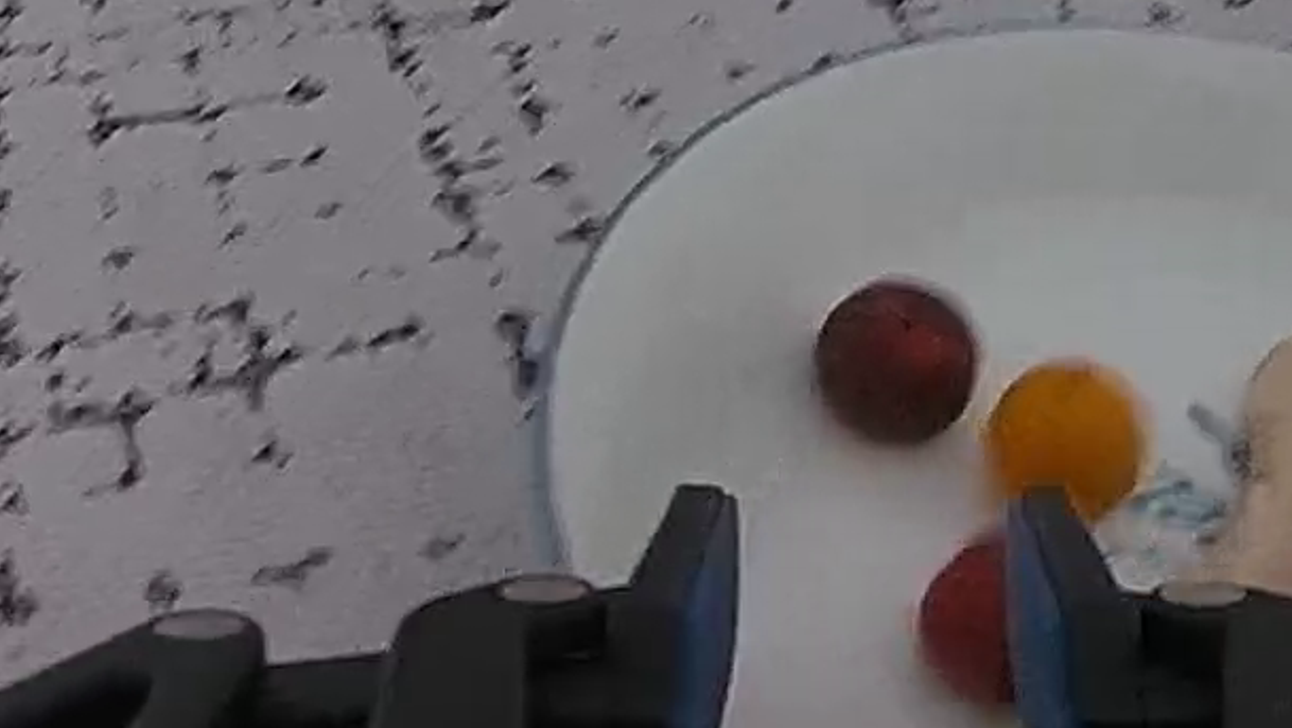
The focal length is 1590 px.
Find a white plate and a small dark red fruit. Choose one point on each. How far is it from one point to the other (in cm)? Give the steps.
White plate: at (1136, 202), depth ≈ 28.5 cm
Small dark red fruit: at (889, 357), depth ≈ 24.0 cm
Offset across the image ≈ 5.0 cm
Depth offset = 28.5 − 24.0 = 4.5 cm
Distance = √(offset across the image² + depth offset²) = √(5.0² + 4.5²) = 6.7 cm
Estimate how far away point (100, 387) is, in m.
0.237
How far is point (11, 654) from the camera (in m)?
0.191
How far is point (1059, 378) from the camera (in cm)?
23.4
